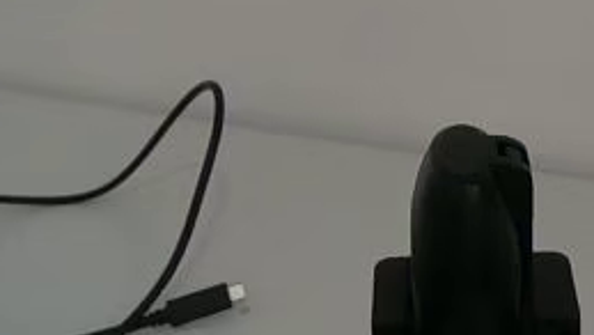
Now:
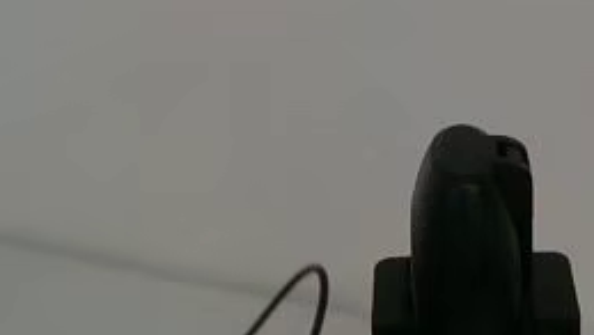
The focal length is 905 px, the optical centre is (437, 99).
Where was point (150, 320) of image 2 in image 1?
[43, 140]
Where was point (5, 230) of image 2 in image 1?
out of view
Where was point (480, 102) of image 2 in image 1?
out of view
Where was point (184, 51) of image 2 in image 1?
out of view
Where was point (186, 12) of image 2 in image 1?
out of view
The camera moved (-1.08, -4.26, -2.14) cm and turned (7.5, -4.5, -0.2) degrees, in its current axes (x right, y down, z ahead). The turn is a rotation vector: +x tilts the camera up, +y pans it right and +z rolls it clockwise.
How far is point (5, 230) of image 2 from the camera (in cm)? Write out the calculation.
In image 1: out of view, so can't triangulate
Depth by eye ≈ 63.4 cm
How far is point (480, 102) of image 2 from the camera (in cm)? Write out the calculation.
In image 1: out of view, so can't triangulate
Depth by eye ≈ 52.2 cm
